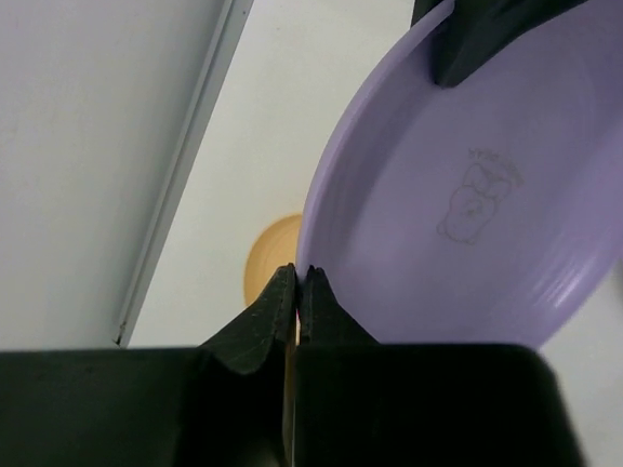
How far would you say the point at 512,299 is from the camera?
21.7cm

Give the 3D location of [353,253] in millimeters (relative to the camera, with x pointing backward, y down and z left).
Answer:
(-163, 8, -16)

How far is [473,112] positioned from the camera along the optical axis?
16.1cm

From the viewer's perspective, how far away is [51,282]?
1.916 ft

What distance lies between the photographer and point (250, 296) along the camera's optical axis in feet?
1.713

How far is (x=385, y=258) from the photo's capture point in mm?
174

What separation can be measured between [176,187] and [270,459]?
0.562m

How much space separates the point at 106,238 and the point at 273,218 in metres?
0.271

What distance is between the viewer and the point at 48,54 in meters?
0.413

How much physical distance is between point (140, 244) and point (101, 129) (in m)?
0.211

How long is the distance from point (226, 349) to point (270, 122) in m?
0.437

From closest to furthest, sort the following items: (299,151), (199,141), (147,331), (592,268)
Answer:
(592,268) < (299,151) < (199,141) < (147,331)

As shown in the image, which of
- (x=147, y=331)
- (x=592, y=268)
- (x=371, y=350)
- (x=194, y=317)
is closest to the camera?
(x=371, y=350)

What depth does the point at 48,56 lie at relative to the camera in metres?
0.415

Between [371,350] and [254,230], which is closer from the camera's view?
[371,350]

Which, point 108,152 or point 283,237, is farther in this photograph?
point 108,152

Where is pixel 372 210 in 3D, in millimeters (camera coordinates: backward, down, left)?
(-159, -9, -23)

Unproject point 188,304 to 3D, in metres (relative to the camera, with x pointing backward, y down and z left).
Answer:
(-0.605, 0.100, 0.173)

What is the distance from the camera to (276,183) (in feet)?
1.632

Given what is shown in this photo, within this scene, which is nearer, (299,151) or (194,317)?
(299,151)

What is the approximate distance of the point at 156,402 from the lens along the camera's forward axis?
0.105ft

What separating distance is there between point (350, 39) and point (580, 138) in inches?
11.67

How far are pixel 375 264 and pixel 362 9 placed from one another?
0.336 metres
